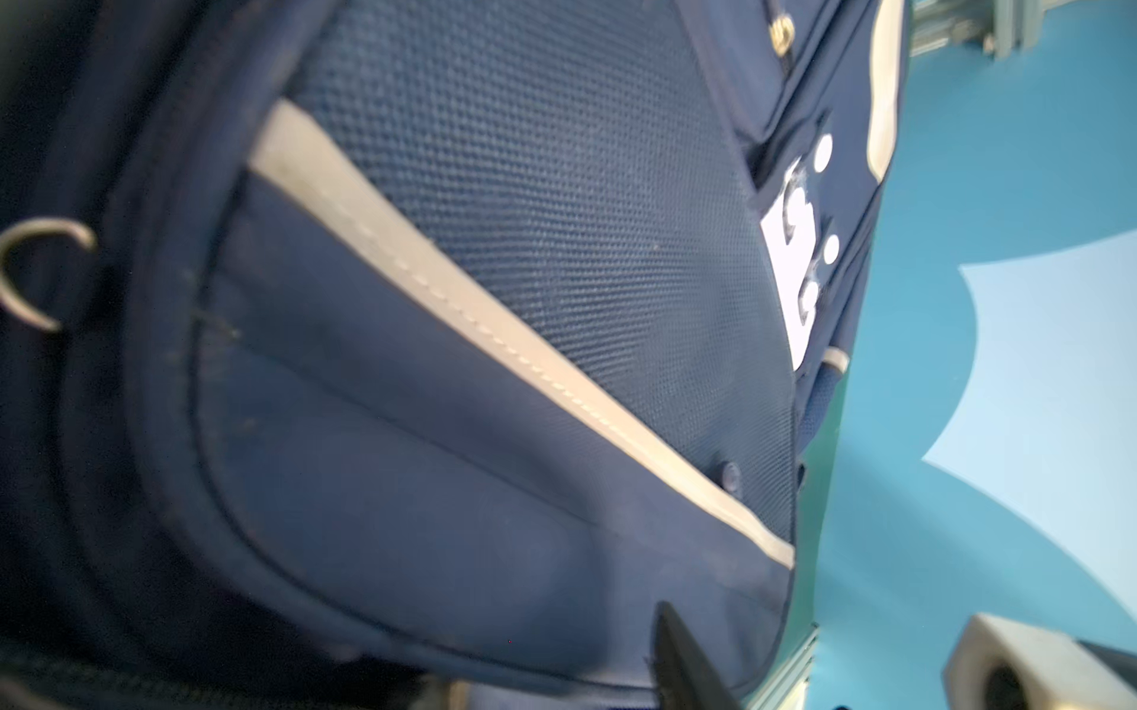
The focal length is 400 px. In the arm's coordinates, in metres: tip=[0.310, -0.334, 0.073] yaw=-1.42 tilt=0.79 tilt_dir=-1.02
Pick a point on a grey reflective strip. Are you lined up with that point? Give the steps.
Grey reflective strip: pixel (298, 158)
Spot straight below the gripper: (555, 587)
Offset right in the picture ≈ -0.045 m
Offset up in the picture ≈ 0.083 m
Picture right, in the arm's axes = (cos(yaw), sin(yaw)) = (cos(-1.42), sin(-1.42)) = (0.150, -0.989)
Picture up, in the arm's axes = (-sin(yaw), cos(yaw)) = (0.989, 0.150)
Move = offset right · picture right + offset up · picture up = -0.045 · (0.150, -0.989) + 0.083 · (0.989, 0.150) = (0.075, 0.057) m
Goal = tip + move = (0.310, -0.334) + (0.075, 0.057) = (0.385, -0.277) m
Distance to move = √(0.075² + 0.057²) = 0.094 m
Lined up (within 0.02 m)? 0.094 ≥ 0.02, so no
